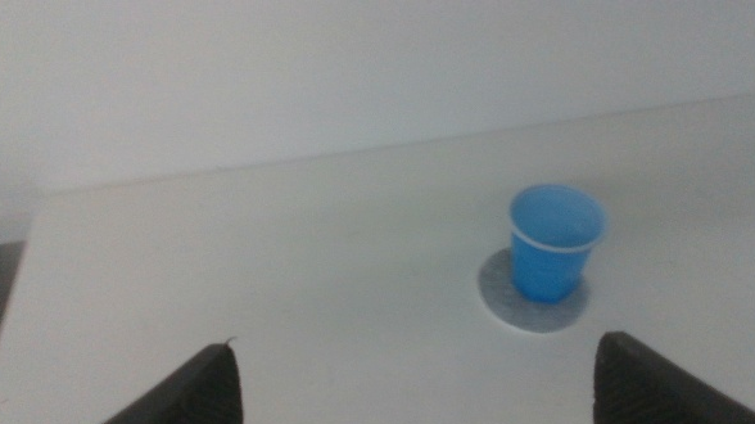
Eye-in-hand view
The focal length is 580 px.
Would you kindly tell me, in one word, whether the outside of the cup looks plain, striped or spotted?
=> Plain
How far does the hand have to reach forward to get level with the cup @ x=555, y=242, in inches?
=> 11.9 inches
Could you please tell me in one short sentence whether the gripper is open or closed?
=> The gripper is open.
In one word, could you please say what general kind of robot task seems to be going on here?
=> Manipulation
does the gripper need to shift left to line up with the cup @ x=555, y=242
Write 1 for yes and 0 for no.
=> 0
